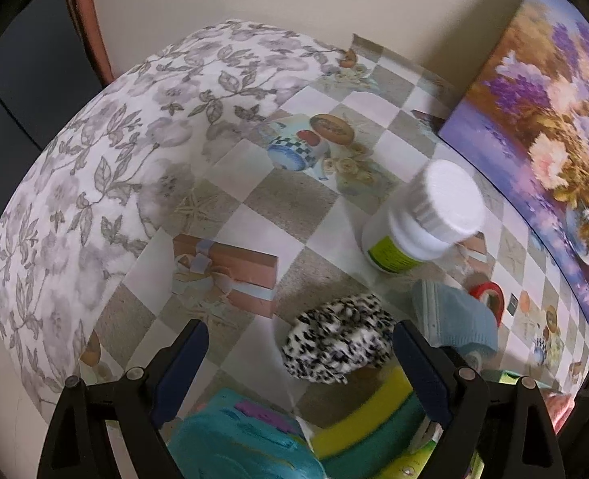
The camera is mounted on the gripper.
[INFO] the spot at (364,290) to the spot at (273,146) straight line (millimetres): 163
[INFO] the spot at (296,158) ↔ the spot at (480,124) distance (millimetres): 246
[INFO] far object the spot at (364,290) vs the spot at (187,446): spot at (364,290)
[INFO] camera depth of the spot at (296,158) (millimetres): 236
